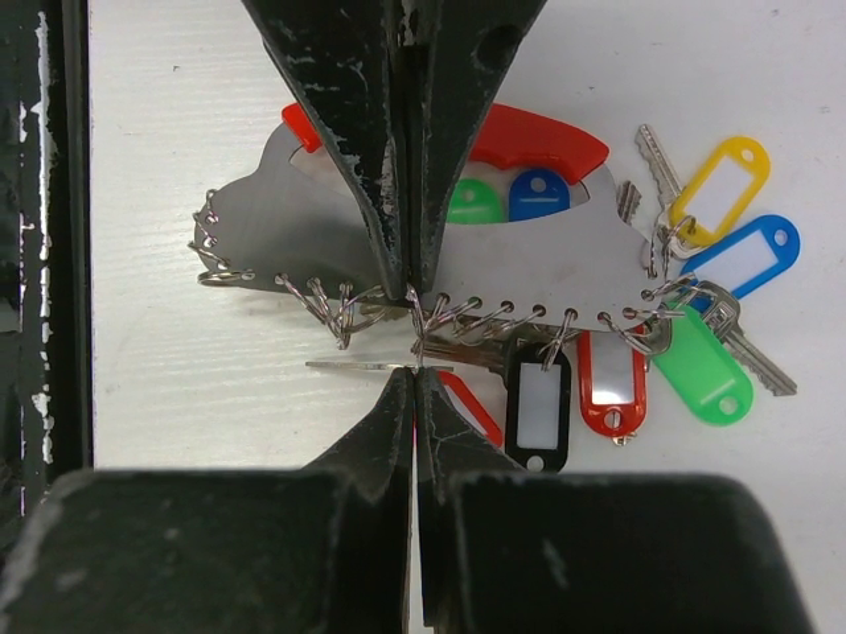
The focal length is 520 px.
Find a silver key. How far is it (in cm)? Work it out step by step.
Pixel: (665, 175)
Edge pixels: (643, 124), (674, 201)
Span in pixels = √((674 - 643)² + (201 - 124)²) = 83 px
Actual span ≈ 3.2 cm
Depth = focal length · actual span / span in pixels = 520 · 3.2 / 83 = 20.0 cm
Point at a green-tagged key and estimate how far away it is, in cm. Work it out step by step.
Pixel: (703, 373)
Edge pixels: (672, 334), (739, 418)
Span in pixels = √((739 - 672)² + (418 - 334)²) = 107 px
Actual span ≈ 3.8 cm
Depth = focal length · actual span / span in pixels = 520 · 3.8 / 107 = 18.5 cm
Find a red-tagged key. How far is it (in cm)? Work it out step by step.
Pixel: (612, 369)
Edge pixels: (579, 385), (645, 385)
Span in pixels = 645 - 579 = 66 px
Actual span ≈ 2.4 cm
Depth = focal length · actual span / span in pixels = 520 · 2.4 / 66 = 18.9 cm
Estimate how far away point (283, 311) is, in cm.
18.7
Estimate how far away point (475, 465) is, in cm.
8.0
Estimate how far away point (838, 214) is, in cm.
19.4
